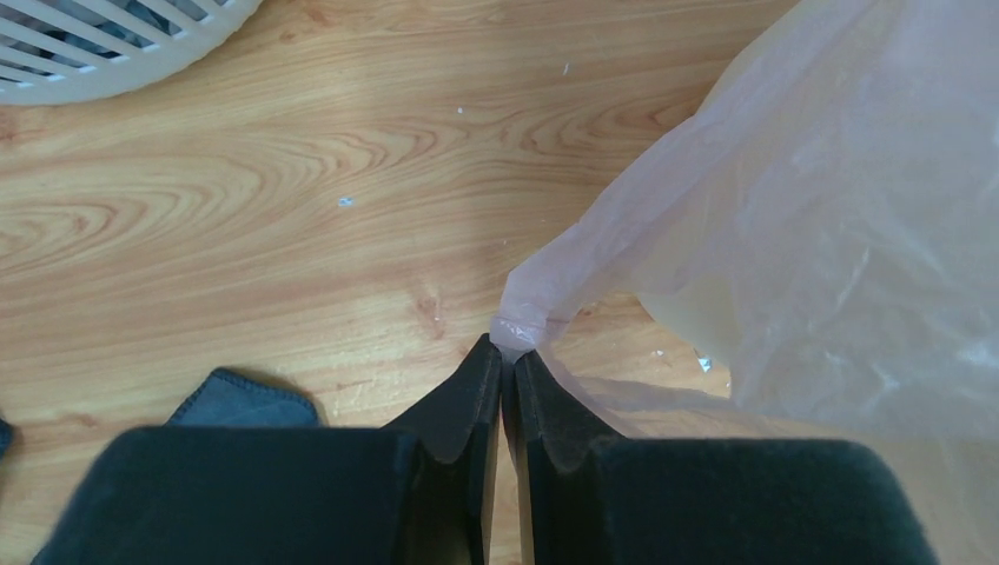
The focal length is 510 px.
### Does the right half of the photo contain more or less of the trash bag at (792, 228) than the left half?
more

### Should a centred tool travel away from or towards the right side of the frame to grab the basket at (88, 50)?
away from

